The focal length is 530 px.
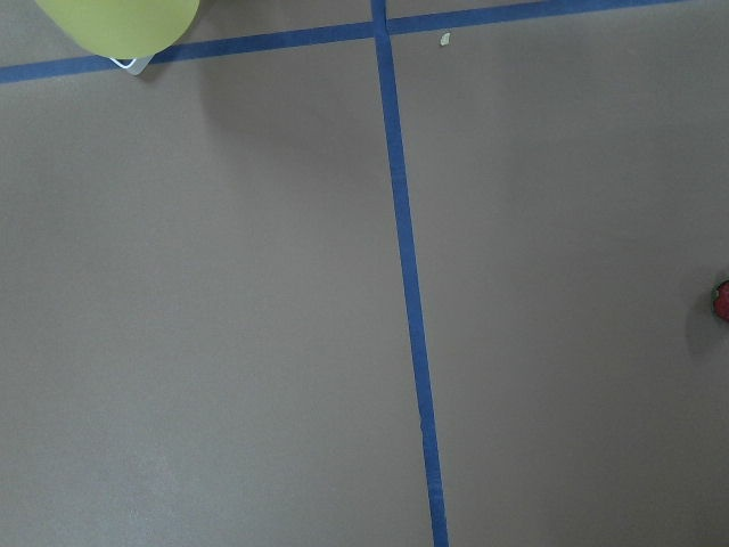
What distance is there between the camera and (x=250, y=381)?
35.1cm

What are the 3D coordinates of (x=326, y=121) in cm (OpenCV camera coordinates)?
(-2.5, -9.9, 33.8)

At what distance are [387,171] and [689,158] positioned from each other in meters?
0.20

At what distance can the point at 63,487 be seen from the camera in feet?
1.17

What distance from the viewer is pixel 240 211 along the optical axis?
342 mm

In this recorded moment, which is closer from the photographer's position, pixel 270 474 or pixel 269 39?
pixel 269 39

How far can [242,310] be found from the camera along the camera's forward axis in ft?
1.14

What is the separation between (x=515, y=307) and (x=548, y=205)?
0.07m

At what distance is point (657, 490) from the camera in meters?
0.36

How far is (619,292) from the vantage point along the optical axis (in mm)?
349

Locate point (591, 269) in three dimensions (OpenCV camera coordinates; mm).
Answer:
(149, -5, 348)

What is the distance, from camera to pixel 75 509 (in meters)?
0.36

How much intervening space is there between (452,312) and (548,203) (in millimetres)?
94

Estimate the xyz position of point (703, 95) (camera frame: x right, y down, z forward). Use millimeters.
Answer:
(218, -117, 339)

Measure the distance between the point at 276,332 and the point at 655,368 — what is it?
254 mm

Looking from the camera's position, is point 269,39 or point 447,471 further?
point 447,471

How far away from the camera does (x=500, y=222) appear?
0.34 m

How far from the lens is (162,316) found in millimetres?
347

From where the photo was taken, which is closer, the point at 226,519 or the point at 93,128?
the point at 93,128

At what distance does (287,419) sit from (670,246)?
0.910ft

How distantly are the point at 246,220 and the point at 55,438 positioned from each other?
0.20m
